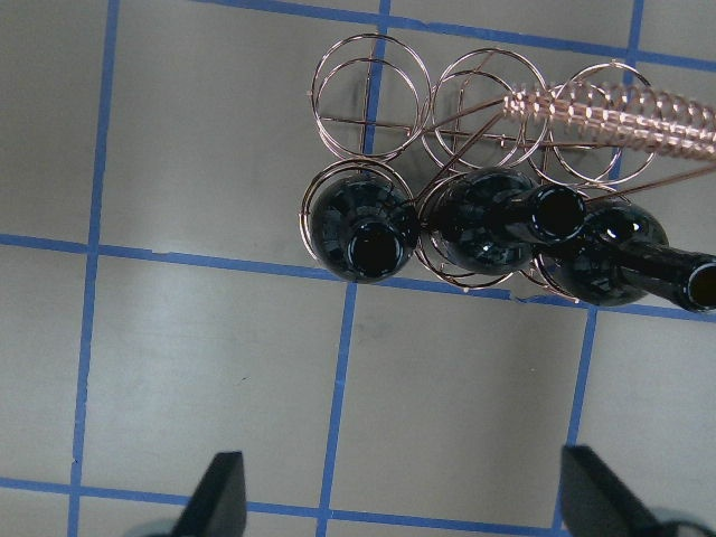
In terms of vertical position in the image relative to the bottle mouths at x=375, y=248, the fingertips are further down.
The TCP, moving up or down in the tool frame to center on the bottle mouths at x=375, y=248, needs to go 0.060m up.
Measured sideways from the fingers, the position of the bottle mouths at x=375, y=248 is 0.006m left.
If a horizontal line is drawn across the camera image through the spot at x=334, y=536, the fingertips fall above it.
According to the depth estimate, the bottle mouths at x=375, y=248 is 0.238m from the camera.
